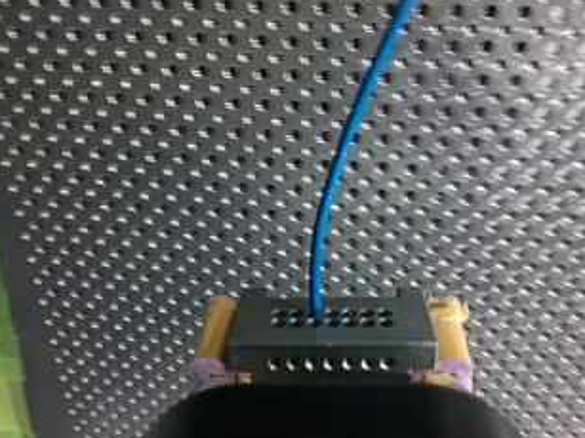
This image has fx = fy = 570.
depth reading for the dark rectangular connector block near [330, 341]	10.9 cm
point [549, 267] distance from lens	40.5 cm
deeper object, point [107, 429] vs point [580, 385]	point [107, 429]
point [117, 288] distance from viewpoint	46.7 cm
